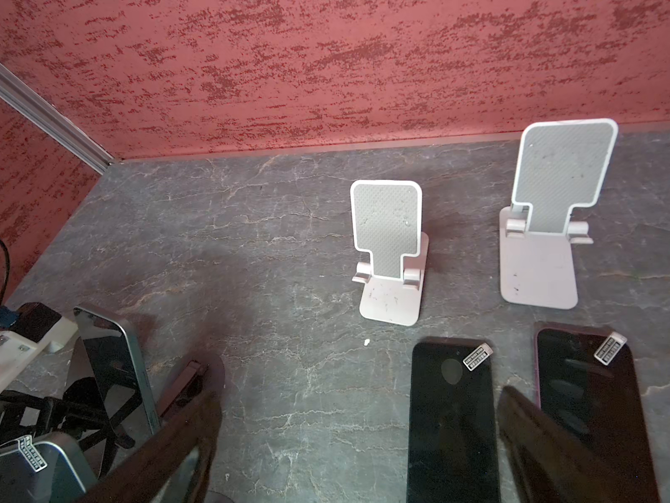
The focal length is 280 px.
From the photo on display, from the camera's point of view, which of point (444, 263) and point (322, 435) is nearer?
point (322, 435)

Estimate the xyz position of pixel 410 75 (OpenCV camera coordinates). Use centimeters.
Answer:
(10.2, -22.0, 36.5)

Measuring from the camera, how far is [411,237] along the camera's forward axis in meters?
0.259

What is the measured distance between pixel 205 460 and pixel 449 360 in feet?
0.769

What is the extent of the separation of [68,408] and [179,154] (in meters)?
0.484

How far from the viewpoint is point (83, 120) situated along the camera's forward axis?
0.622 m

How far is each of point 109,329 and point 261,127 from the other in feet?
1.265

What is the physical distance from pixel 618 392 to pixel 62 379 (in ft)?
2.085

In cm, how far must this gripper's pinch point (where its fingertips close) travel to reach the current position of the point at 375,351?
21.6

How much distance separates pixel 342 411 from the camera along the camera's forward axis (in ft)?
0.935

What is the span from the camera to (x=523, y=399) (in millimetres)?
79

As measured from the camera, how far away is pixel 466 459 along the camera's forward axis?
231 mm

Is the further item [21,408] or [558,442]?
[21,408]

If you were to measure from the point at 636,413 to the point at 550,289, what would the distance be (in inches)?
4.12

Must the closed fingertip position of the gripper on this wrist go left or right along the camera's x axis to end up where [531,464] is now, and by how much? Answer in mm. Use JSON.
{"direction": "right", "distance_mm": 50}

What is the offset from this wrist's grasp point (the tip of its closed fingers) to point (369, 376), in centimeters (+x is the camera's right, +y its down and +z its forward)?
(3.1, 7.2, 19.7)

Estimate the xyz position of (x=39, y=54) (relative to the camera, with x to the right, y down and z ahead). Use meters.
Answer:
(-0.490, -0.308, 0.500)

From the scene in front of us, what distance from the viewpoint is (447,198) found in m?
0.360

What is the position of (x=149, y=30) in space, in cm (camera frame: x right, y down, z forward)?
(-25.9, -29.1, 40.9)

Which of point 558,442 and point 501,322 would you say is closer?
point 558,442

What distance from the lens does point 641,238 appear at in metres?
0.266

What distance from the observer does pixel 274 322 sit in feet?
1.166

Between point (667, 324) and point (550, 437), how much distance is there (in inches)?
11.44

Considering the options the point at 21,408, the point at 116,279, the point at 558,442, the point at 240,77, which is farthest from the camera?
the point at 116,279

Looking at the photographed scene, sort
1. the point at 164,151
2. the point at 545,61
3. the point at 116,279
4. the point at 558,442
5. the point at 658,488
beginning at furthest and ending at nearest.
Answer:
the point at 164,151 → the point at 116,279 → the point at 545,61 → the point at 658,488 → the point at 558,442

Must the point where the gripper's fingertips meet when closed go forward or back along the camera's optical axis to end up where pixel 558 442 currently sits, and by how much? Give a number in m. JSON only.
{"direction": "back", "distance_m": 0.030}

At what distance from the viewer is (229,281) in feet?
1.337
